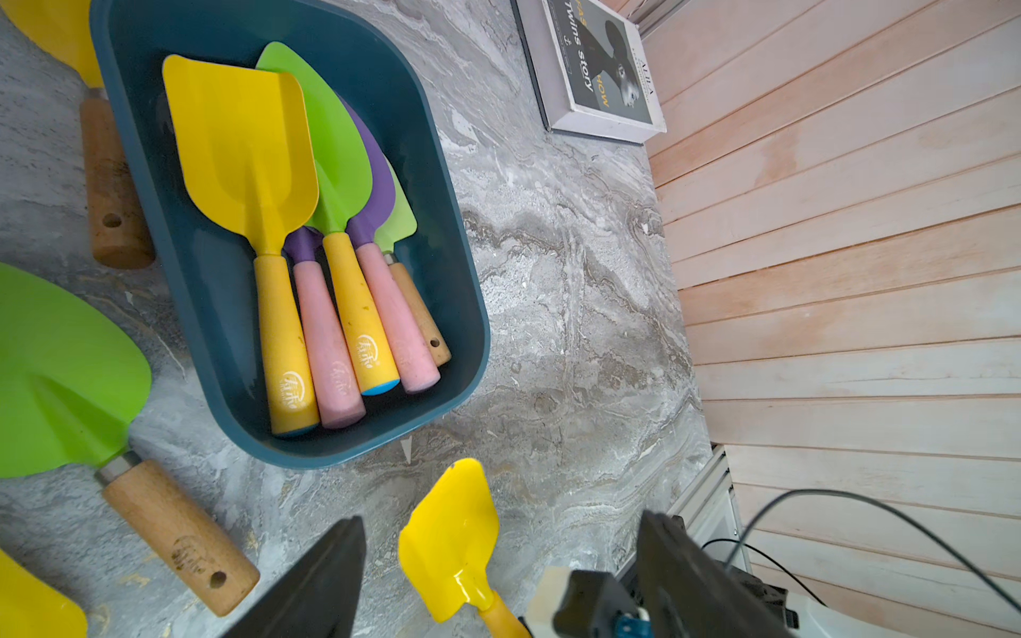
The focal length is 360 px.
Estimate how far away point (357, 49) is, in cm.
24.6
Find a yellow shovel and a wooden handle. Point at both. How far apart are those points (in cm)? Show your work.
Yellow shovel: pixel (451, 536), depth: about 23.5 cm
Wooden handle: pixel (113, 182), depth: about 17.5 cm
Gap across the image: about 25.1 cm
Depth gap = 23.5 - 17.5 = 6.0 cm
Distance = sqrt(gap across the image^2 + depth gap^2) = sqrt(25.1^2 + 6.0^2) = 25.8 cm
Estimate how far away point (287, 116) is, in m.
0.218
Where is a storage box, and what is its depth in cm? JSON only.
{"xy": [463, 309], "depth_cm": 26.6}
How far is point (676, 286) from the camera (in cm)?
67.2
